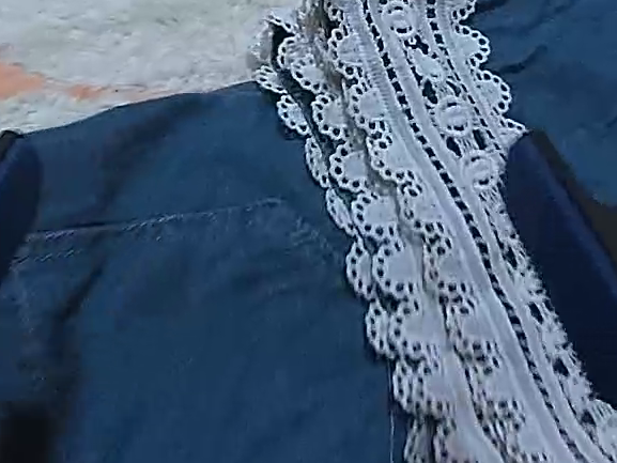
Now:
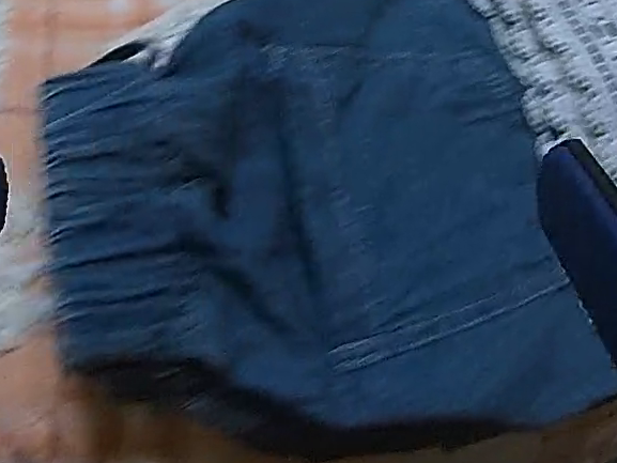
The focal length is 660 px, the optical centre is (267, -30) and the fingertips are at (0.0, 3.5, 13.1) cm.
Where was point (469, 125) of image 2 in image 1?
[266, 304]
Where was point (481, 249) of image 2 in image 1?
out of view
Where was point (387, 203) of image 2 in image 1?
[132, 438]
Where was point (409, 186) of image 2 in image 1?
[166, 410]
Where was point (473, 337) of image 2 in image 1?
out of view
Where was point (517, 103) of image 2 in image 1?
[339, 262]
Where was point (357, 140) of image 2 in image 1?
[91, 357]
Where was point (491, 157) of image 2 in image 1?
[297, 346]
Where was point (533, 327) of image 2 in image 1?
out of view
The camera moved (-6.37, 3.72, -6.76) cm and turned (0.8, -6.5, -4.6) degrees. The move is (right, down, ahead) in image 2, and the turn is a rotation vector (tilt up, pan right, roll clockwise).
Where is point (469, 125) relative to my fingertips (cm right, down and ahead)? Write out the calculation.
Same point in image 1: (266, 304)
Lens distortion: too large to triangulate
Depth: about 22.6 cm
Right of the camera: about 7.3 cm
Down from the camera: about 5.6 cm
From the fingertips = (right, down, depth) - fingertips = (7.3, 5.6, 22.6) - (0.0, 3.5, 13.1) = (7.3, 2.1, 9.5) cm
Would closing now pinch that exact spot? no
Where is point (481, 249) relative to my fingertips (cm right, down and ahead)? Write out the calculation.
Same point in image 1: out of view, so can't triangulate
Depth: about 18.7 cm
Right of the camera: about 6.8 cm
Down from the camera: about 8.8 cm
From the fingertips = (right, down, depth) - fingertips = (6.8, 8.8, 18.7) - (0.0, 3.5, 13.1) = (6.8, 5.3, 5.6) cm
Would closing now pinch that exact spot? no
